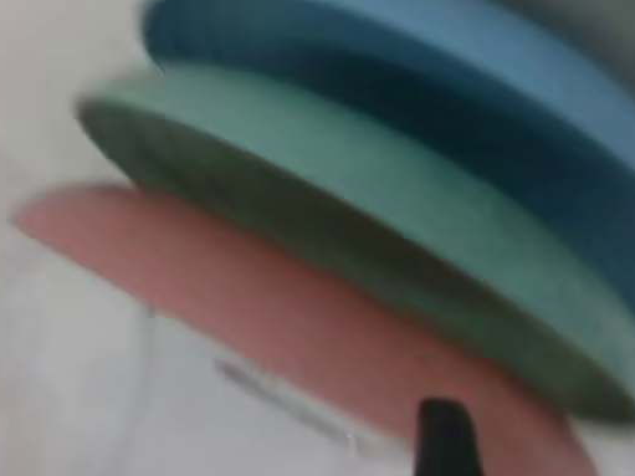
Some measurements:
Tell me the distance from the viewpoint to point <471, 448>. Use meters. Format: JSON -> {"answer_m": 0.106}
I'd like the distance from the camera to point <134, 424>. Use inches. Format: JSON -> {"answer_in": 14.5}
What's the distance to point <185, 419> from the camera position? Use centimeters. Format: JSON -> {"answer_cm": 36.2}
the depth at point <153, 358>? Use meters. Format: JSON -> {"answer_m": 0.375}
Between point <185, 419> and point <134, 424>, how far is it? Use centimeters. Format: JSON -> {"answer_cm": 2.7}
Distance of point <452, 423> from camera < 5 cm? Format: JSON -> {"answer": false}
